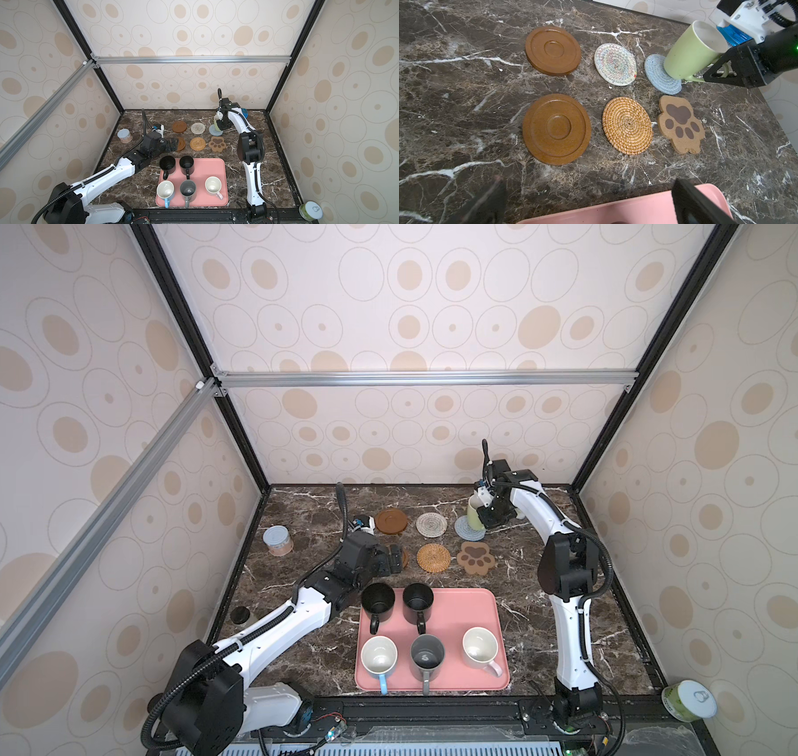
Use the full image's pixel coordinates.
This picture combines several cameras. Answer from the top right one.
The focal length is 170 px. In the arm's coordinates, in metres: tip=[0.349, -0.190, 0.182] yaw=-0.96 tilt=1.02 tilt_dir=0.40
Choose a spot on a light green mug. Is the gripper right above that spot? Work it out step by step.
Light green mug: pixel (690, 53)
Where the gripper would land: (548, 195)
Offset right in the image ≈ 0.239 m
Offset up in the image ≈ 0.230 m
Image right, in the arm's axes = (cos(yaw), sin(yaw)) = (cos(-0.96), sin(-0.96)) = (0.574, -0.819)
Image up, in the arm's axes = (-sin(yaw), cos(yaw)) = (0.819, 0.574)
Move = offset right × image right + offset up × image up = 0.239 × (0.574, -0.819) + 0.230 × (0.819, 0.574) = (0.326, -0.064) m
Target = tip + move = (0.349, -0.190) + (0.326, -0.064) = (0.675, -0.254) m
Length of the move = √(0.326² + (-0.064)²) = 0.332 m
Lined up (within 0.02 m)? 0.332 ≥ 0.02, so no
